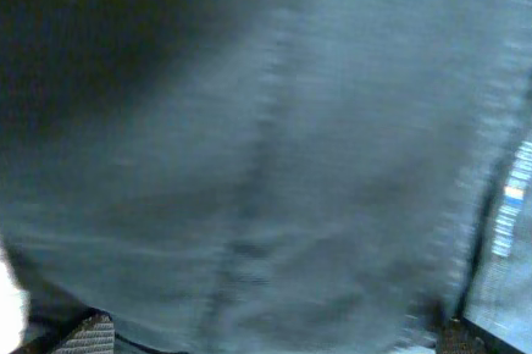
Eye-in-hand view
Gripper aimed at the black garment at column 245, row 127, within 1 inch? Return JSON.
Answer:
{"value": false}
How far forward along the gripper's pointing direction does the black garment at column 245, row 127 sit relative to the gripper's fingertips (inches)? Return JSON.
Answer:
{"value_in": 0.4}
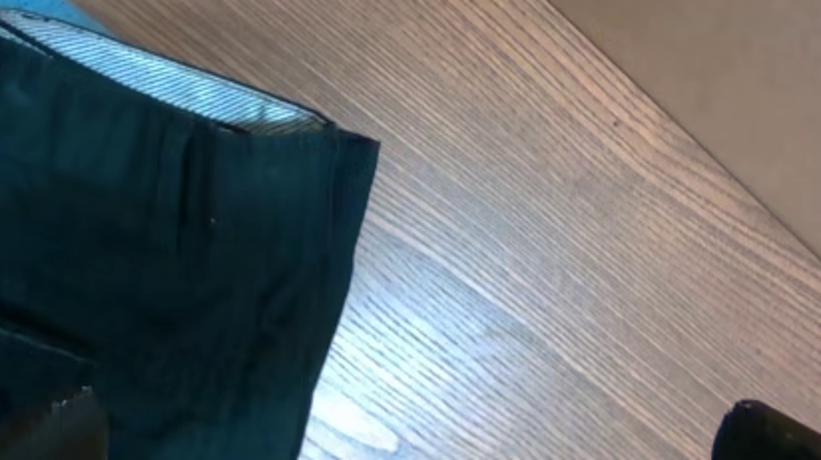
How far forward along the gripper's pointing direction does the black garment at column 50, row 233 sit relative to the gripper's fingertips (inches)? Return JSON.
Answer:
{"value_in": 5.4}
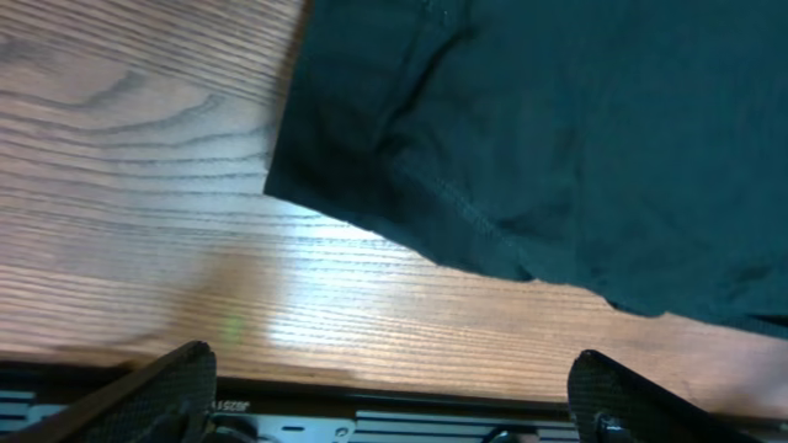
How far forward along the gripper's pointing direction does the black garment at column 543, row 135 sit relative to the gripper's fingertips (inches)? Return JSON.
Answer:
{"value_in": 4.5}
